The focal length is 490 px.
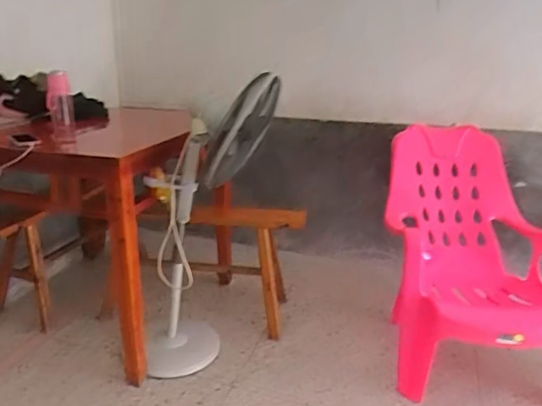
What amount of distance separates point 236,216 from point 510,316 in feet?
3.519

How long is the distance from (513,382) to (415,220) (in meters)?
0.726

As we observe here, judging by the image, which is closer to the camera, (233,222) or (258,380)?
(258,380)

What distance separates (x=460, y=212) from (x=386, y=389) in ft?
2.949

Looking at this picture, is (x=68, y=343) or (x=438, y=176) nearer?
(x=68, y=343)

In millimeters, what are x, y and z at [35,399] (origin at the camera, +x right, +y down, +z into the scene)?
(-874, 733, 1753)

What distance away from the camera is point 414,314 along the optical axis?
1821 mm

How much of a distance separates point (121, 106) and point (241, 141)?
1316 millimetres

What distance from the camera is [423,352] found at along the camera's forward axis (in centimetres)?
181.7

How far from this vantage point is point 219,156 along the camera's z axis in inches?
64.51

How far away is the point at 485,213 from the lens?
226.4 centimetres

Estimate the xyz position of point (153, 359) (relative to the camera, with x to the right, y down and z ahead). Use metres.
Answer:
(-0.464, 0.621, 1.896)

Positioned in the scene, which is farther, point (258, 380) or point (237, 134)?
point (258, 380)

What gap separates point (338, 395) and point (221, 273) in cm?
75.1

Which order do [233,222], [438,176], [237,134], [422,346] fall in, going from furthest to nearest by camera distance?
[438,176]
[233,222]
[422,346]
[237,134]

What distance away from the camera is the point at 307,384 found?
1.824 meters

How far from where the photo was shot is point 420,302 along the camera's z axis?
1786mm

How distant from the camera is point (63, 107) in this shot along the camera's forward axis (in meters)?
1.692

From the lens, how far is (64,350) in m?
1.957

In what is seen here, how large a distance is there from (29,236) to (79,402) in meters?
0.692

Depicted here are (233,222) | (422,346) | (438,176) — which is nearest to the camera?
(422,346)

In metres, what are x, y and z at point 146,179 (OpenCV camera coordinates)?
(-0.442, -0.083, 1.695)

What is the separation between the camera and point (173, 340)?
77.65 inches
